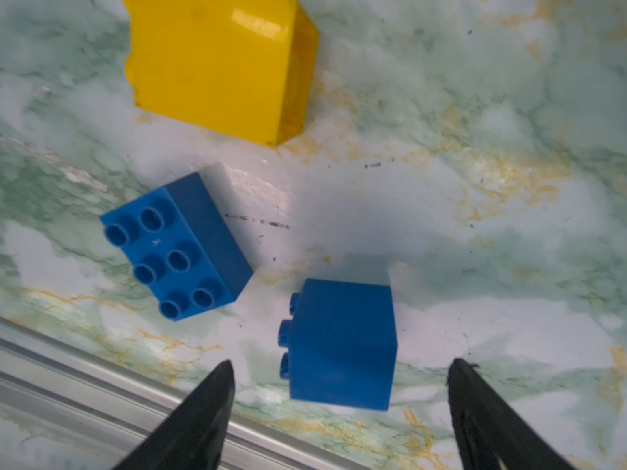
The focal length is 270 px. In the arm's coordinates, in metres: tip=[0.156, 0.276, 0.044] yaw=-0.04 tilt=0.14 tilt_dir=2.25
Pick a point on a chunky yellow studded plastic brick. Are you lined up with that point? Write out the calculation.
Chunky yellow studded plastic brick: at (219, 63)
Where the gripper would land: (336, 366)
Error right in the picture ≈ -0.029 m
Error up in the picture ≈ 0.091 m
Picture right, in the arm's axes = (cos(yaw), sin(yaw)) = (cos(-0.04), sin(-0.04)) = (0.999, -0.040)
Picture up, in the arm's axes = (-sin(yaw), cos(yaw)) = (0.040, 0.999)
Move = error right × picture right + error up × picture up = -0.029 × (0.999, -0.040) + 0.091 × (0.040, 0.999) = (-0.025, 0.092) m
New position = tip + move = (0.156, 0.276) + (-0.025, 0.092) = (0.131, 0.368) m
Distance to move = √((-0.025)² + 0.092²) = 0.095 m
Lined up (within 0.02 m)? 0.095 ≥ 0.02, so no
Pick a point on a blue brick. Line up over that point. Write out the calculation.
Blue brick: at (168, 229)
Where the gripper would land: (336, 366)
Error right in the picture ≈ -0.063 m
Error up in the picture ≈ 0.043 m
Picture right, in the arm's axes = (cos(yaw), sin(yaw)) = (cos(-0.04), sin(-0.04)) = (0.999, -0.040)
Picture up, in the arm's axes = (-sin(yaw), cos(yaw)) = (0.040, 0.999)
Move = error right × picture right + error up × picture up = -0.063 × (0.999, -0.040) + 0.043 × (0.040, 0.999) = (-0.061, 0.045) m
New position = tip + move = (0.156, 0.276) + (-0.061, 0.045) = (0.095, 0.321) m
Distance to move = √((-0.061)² + 0.045²) = 0.076 m
Lined up before moving (within 0.02 m)? 0.076 ≥ 0.02, so no
